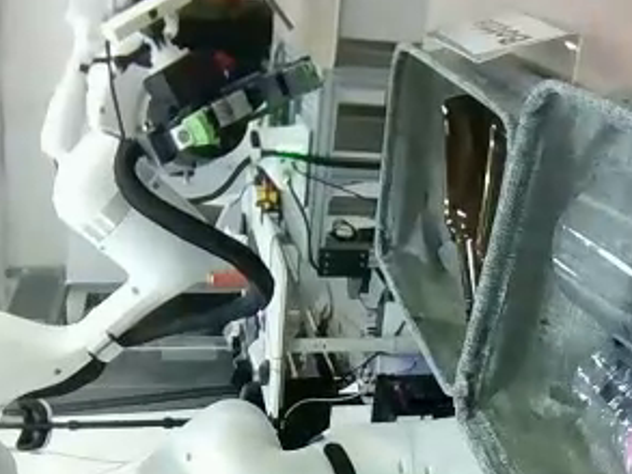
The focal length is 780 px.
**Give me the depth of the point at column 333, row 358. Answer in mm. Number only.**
2429

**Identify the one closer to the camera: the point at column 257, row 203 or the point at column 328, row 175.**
point at column 328, row 175

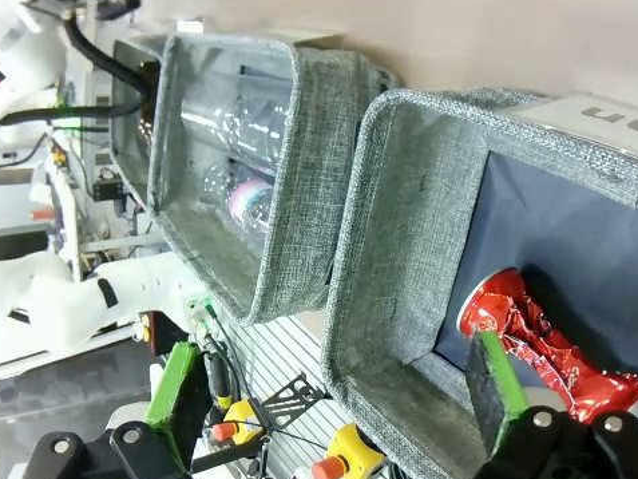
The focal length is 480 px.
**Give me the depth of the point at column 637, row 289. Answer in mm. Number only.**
230

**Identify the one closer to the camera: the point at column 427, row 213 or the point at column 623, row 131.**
point at column 623, row 131

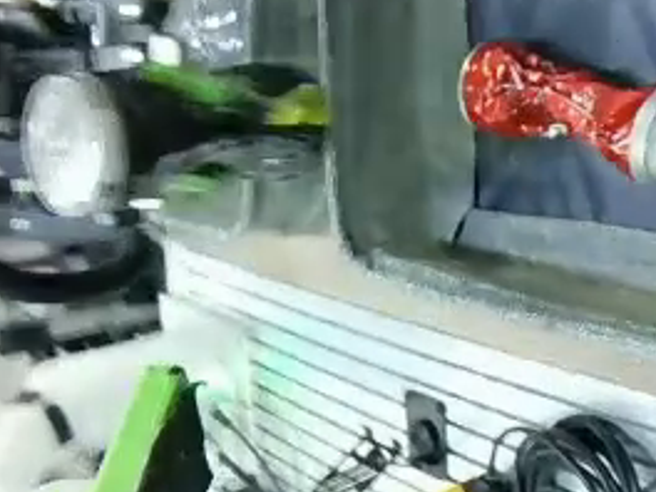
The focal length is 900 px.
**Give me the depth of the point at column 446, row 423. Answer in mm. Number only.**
829

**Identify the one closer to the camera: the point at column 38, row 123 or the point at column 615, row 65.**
point at column 38, row 123

